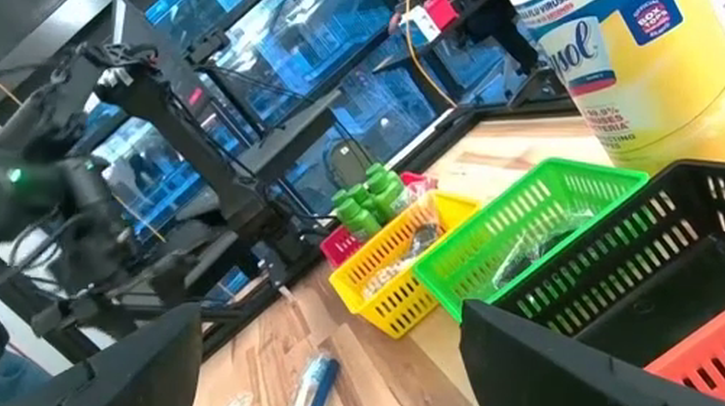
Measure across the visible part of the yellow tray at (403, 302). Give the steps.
Real span ≈ 15.2 cm
Edge pixels: (356, 314), (478, 207)
Apparent span = √((478 - 356)² + (314 - 207)²) = 162 px
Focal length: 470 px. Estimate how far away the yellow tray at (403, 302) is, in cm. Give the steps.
Depth = focal length × real span / apparent span = 470 × 15.2 / 162 = 44.1 cm
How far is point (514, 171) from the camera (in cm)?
54.9
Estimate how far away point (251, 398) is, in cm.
55.8
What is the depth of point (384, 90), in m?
3.541
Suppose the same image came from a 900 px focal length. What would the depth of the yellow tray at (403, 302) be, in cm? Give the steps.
Depth = focal length × real span / apparent span = 900 × 15.2 / 162 = 84.4 cm
